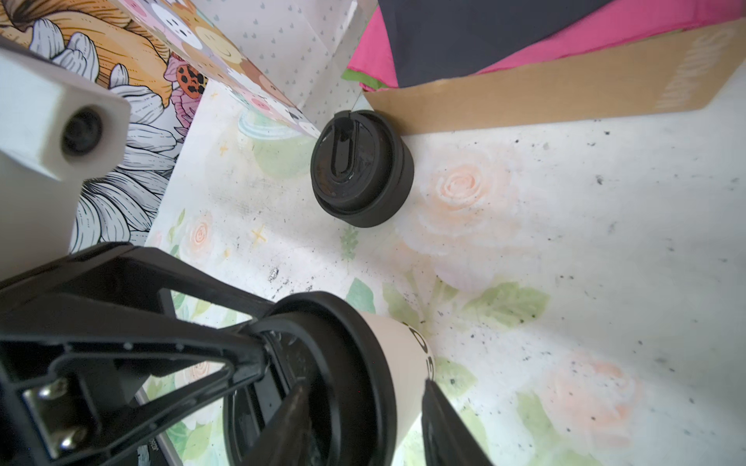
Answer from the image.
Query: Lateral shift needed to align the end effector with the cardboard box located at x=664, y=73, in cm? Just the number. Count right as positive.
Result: 15.1
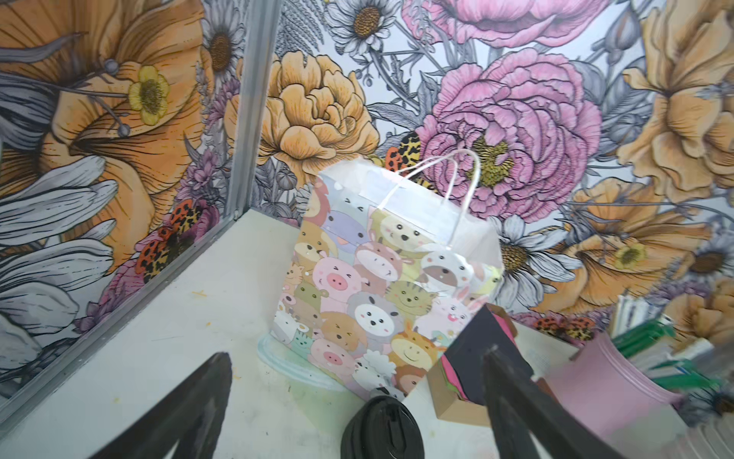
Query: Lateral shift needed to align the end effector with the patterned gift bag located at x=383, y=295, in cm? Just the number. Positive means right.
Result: 2.8
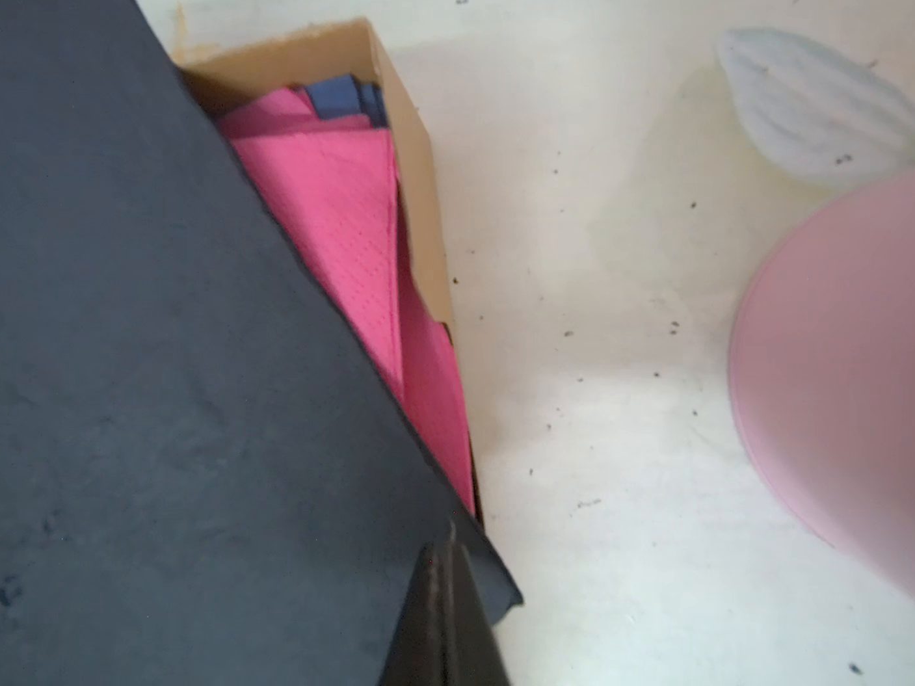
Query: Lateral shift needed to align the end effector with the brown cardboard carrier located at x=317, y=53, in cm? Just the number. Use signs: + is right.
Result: -3.0
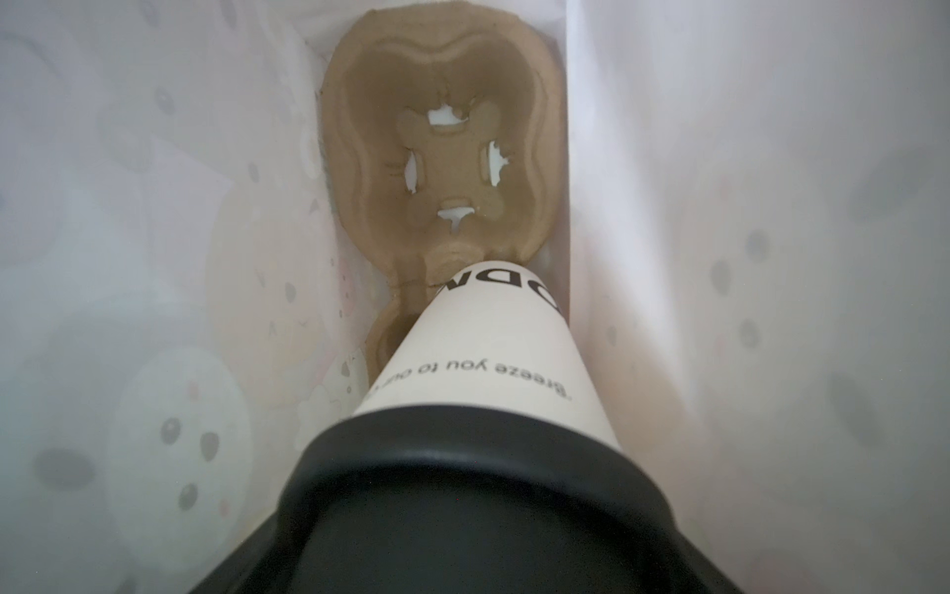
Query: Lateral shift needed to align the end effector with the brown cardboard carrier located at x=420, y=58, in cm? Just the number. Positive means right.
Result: -2.3
